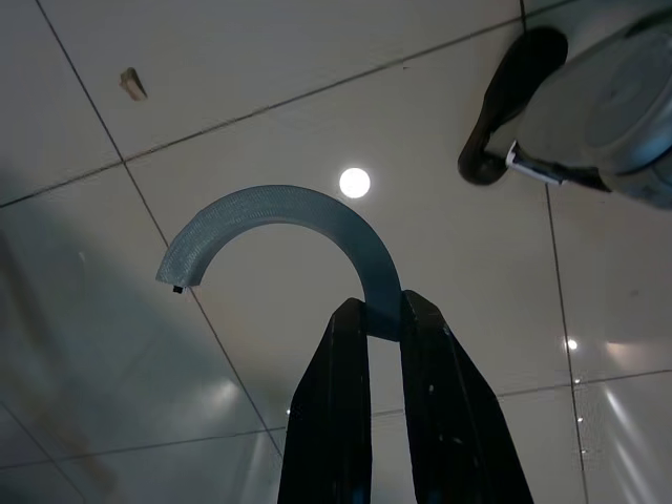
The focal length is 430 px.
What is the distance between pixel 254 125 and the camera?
0.622m

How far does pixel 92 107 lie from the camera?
0.643 m

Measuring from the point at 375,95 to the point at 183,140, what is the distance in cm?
29.8

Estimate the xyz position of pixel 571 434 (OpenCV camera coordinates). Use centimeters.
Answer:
(43.3, 34.1, 79.7)

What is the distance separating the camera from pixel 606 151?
0.218 meters

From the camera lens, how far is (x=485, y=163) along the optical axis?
0.564 m

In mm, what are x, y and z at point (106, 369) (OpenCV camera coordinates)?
(-481, 239, 869)

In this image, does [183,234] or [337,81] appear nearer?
[183,234]

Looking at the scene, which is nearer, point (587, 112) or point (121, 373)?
point (587, 112)

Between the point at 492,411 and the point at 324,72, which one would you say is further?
the point at 324,72

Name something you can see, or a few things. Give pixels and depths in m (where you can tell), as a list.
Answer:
- white tiled floor (263, 62)
- curved grey plastic strip (278, 216): 0.100 m

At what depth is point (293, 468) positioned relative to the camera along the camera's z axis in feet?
0.213

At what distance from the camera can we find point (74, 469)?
3.180ft

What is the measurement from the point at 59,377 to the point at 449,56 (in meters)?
0.962

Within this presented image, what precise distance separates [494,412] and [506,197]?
590mm

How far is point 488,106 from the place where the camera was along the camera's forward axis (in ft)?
1.769

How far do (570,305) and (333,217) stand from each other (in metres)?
0.694

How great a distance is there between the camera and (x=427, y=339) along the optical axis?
8.3 cm
